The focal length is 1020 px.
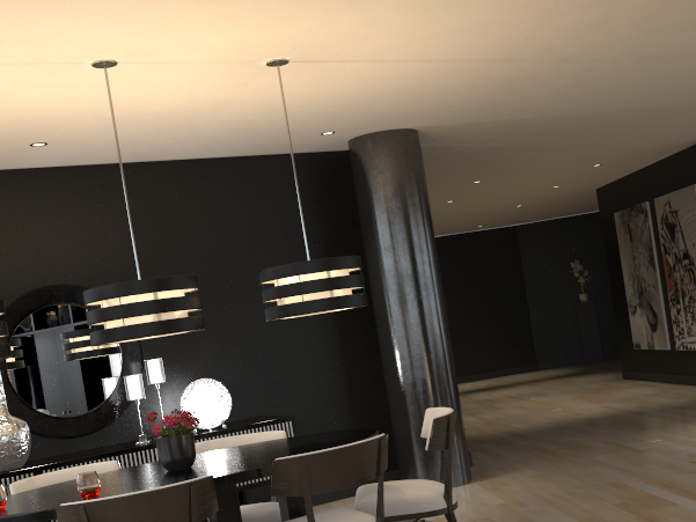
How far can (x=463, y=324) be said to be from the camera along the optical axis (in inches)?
737

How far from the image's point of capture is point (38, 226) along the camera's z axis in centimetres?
715

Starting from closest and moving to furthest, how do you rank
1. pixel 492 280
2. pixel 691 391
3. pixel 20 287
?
pixel 20 287 → pixel 691 391 → pixel 492 280

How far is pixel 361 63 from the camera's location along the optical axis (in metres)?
5.70

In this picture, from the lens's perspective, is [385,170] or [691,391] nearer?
[385,170]

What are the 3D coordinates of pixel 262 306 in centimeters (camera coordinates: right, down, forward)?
(-65, 35, 782)

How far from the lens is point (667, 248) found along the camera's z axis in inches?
480

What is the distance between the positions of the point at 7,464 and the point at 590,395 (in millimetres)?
8295

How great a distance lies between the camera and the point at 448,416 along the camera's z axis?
204 inches

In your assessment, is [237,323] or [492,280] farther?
[492,280]

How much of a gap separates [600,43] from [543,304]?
42.9 feet

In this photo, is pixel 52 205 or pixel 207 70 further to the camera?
pixel 52 205

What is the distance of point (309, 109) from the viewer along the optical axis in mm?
6661

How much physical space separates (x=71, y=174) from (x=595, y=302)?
43.0 ft

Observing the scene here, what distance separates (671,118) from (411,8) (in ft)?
16.7

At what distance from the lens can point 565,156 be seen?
10.7m

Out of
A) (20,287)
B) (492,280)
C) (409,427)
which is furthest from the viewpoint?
(492,280)

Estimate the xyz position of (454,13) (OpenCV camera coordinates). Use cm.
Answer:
(52, -119, 503)

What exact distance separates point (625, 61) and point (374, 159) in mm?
2006

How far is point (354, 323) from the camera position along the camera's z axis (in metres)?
8.16

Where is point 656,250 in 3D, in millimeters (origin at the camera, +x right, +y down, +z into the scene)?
(3842, -132, 12639)

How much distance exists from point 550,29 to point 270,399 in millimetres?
3577

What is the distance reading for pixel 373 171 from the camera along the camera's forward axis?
7.75 m
